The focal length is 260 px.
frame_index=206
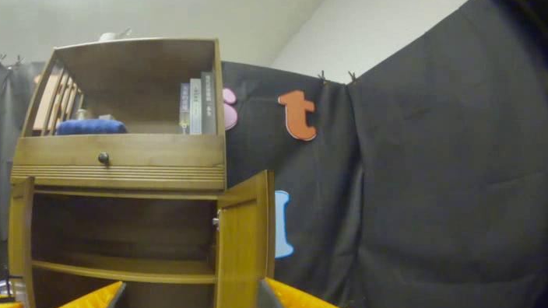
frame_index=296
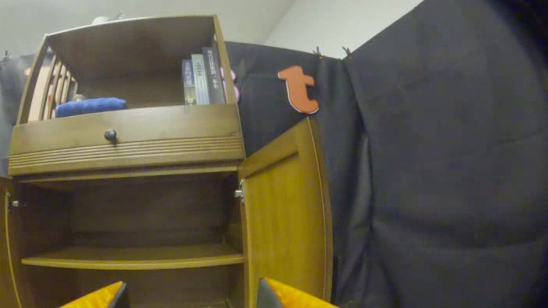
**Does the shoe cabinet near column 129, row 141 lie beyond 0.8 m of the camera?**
No.

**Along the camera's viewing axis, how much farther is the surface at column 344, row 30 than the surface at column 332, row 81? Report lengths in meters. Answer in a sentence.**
My estimate is 0.244 m.

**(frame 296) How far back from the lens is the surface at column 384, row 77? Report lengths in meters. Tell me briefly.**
1.107 m or so.

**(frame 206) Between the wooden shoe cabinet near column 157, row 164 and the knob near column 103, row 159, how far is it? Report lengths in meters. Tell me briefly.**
0.125 m or so.

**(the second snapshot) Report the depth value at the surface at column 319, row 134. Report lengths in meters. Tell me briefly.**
0.286 m or so.

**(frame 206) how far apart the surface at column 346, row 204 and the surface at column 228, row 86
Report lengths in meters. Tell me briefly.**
Estimated: 0.822 m.

